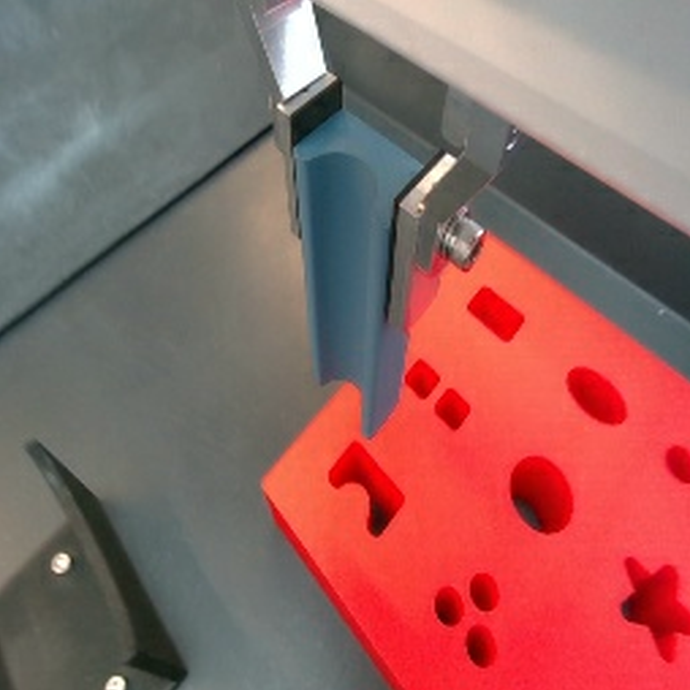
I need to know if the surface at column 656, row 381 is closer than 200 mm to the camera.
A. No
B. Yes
A
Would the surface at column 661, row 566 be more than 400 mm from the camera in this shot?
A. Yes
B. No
B
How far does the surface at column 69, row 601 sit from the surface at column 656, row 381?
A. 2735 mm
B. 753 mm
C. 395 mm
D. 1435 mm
C
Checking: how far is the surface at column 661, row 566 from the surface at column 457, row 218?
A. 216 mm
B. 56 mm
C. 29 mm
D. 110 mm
A
